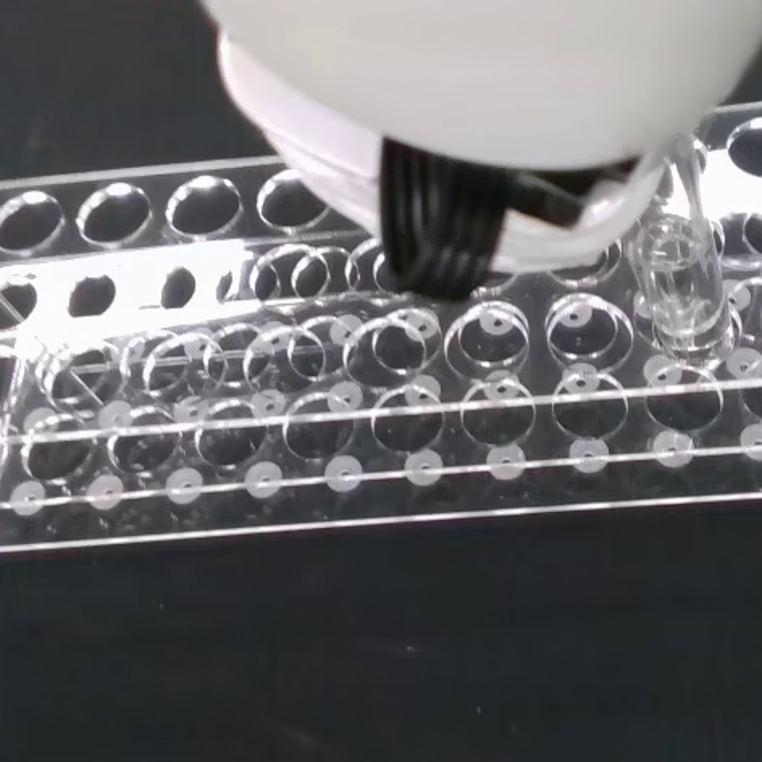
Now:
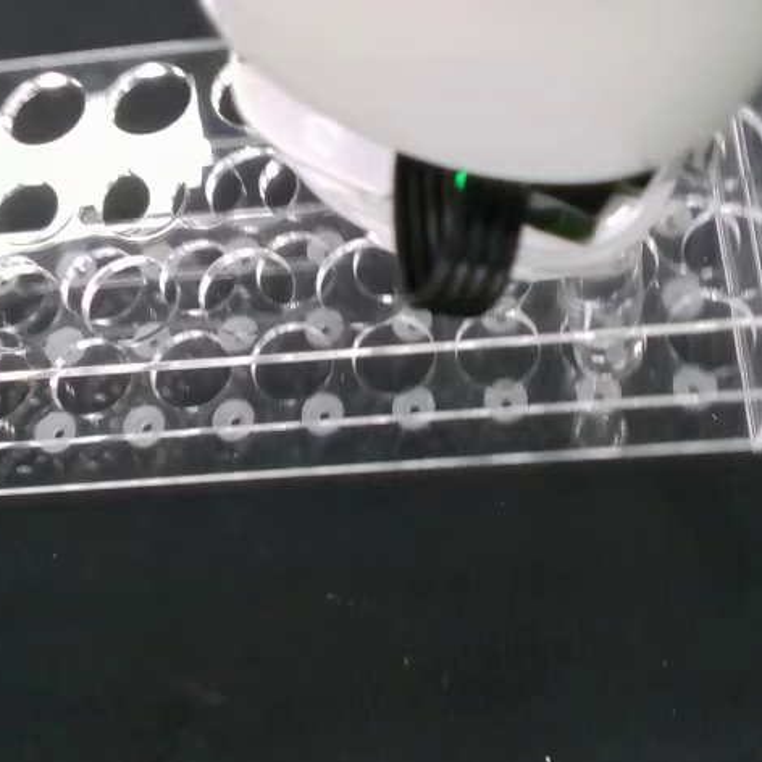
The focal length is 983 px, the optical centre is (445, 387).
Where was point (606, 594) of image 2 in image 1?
[681, 628]
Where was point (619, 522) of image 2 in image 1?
[691, 562]
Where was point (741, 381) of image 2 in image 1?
out of view
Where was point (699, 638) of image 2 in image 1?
out of view
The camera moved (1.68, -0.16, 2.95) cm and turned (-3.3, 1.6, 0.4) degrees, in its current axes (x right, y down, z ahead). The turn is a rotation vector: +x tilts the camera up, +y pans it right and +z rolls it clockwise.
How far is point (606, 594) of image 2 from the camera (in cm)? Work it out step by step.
In image 1: (681, 628)
Lens distortion: small
Without the rotation = (681, 628) rotated by (3.3, -1.6, -0.4) degrees = (651, 566)
Parallax in x = 651 - 606 = 45 px
Pixels from centre = 651 - 445 = 206 px
Depth = (focal length * move right - pixels from centre * move ahead) / parallax = (983 * 1.68 - 206 * 2.95) / 45 = (1651.44 - 607.7) / 45 = 1043.74 / 45 = 23.2 cm
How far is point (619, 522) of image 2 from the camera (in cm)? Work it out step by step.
In image 1: (691, 562)
Lens distortion: small
Without the rotation = (691, 562) rotated by (3.3, -1.6, -0.4) degrees = (661, 502)
Parallax in x = 661 - 619 = 42 px
Pixels from centre = 661 - 445 = 216 px
Depth = (focal length * move right - pixels from centre * move ahead) / parallax = (983 * 1.68 - 216 * 2.95) / 42 = (1651.44 - 637.2) / 42 = 1014.24 / 42 = 24.1 cm
